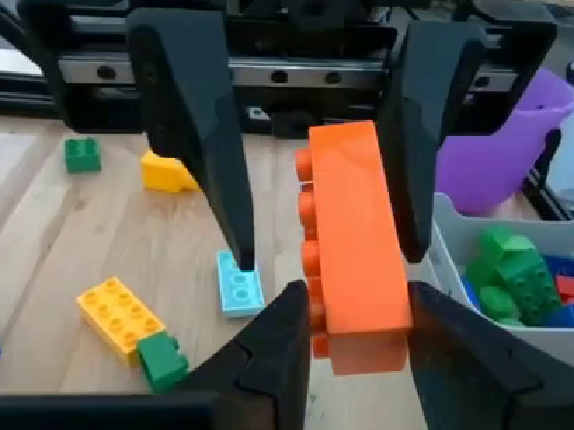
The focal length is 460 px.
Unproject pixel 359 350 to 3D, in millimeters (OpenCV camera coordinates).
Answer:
(17, 32, 105)

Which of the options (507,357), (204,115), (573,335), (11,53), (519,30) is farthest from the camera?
(11,53)

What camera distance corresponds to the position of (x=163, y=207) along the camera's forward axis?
0.442m

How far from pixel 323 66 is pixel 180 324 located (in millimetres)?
241

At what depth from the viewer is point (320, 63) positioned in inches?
6.60

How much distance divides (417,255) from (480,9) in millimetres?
94

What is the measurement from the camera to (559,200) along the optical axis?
0.483 meters

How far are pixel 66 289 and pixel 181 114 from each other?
0.273 metres

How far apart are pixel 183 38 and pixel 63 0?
0.123ft

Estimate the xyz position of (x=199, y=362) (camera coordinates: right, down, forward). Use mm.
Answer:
(-60, 103, 319)

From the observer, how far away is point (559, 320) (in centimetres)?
31.4

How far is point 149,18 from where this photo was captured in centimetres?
13.7

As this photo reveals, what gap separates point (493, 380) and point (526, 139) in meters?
0.398

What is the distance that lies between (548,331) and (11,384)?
33.6 centimetres

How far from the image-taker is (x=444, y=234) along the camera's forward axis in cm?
38.4

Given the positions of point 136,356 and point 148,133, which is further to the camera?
point 136,356

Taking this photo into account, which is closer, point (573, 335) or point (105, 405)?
point (105, 405)

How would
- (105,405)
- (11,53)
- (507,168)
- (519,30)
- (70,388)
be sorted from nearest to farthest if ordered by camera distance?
1. (105,405)
2. (519,30)
3. (70,388)
4. (507,168)
5. (11,53)

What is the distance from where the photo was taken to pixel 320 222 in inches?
4.42

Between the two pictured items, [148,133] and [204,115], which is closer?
[204,115]

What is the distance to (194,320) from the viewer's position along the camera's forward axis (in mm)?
346

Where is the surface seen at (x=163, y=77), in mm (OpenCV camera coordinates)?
(-39, -43, 145)

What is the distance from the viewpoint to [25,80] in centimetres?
56.3
